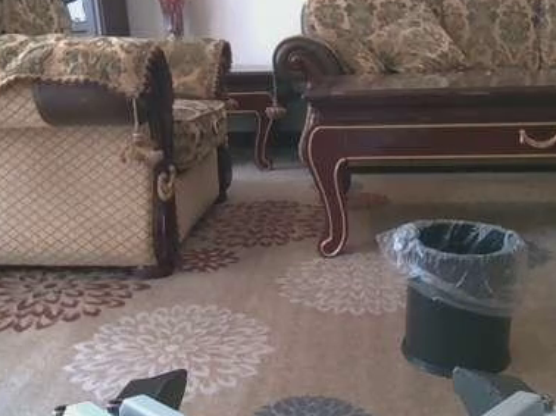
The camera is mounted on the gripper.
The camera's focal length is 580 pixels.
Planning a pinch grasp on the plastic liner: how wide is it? 285 millimeters
